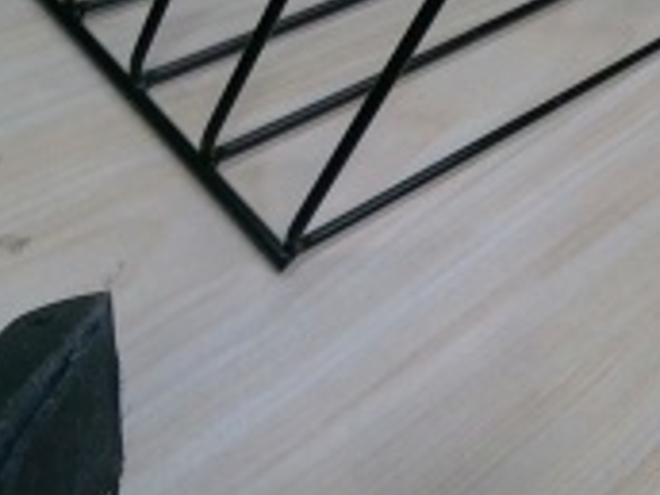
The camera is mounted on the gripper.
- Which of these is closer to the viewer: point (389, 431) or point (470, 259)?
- point (389, 431)
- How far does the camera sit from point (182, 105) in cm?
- 21.7 cm
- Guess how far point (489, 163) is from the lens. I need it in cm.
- 22.2 cm
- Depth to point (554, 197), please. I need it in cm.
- 21.8 cm
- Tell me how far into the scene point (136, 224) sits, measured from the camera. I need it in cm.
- 19.3 cm
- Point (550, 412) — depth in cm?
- 18.0 cm
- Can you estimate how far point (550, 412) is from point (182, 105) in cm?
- 11.8 cm
